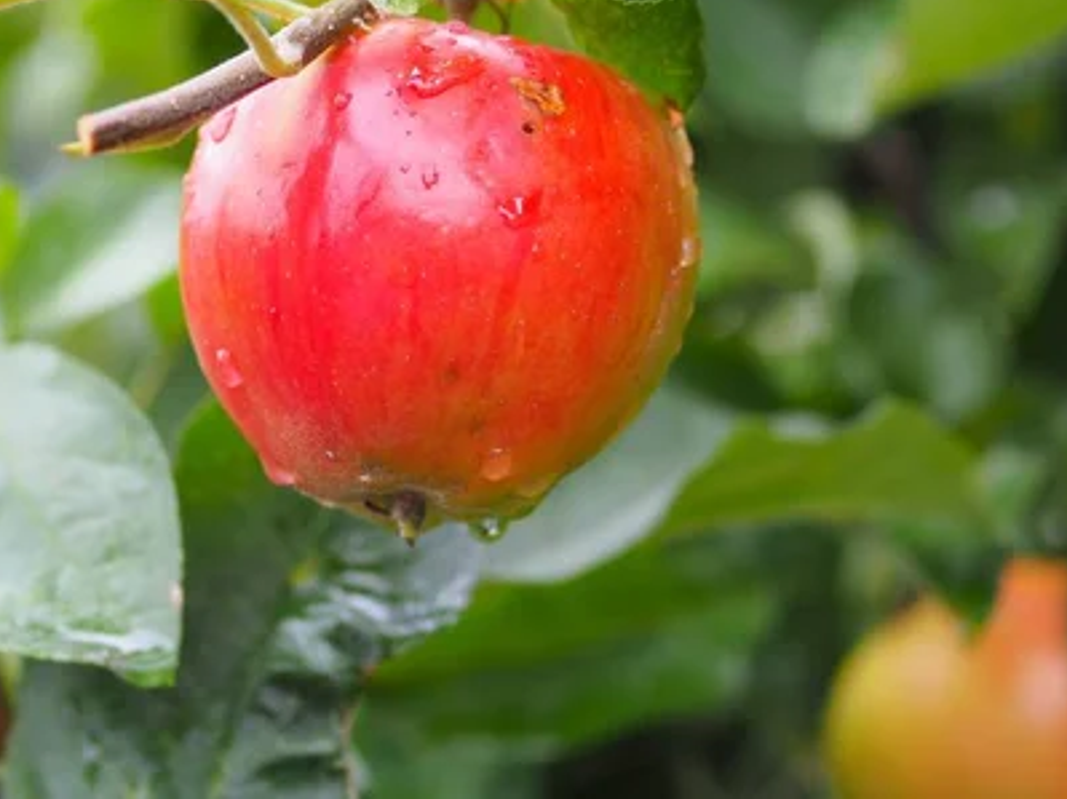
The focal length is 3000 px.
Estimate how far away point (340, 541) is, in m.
0.485
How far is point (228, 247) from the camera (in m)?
0.393
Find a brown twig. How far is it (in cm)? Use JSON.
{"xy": [348, 9], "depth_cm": 39.9}
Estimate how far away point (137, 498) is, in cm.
44.8
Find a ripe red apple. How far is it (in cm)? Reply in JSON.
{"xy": [439, 271], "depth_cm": 38.0}
